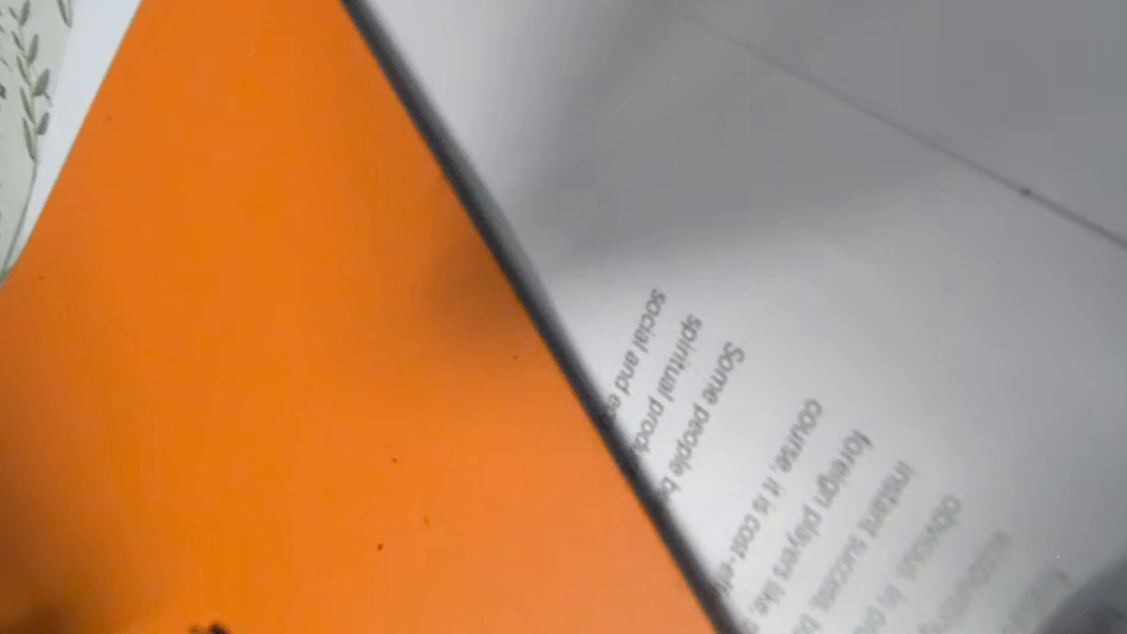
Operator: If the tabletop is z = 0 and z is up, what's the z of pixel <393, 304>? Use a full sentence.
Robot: Measured up from the tabletop, pixel <393, 304> is at 0.0 cm.
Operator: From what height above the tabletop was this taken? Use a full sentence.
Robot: The lens's height over the tabletop is 9.7 cm.
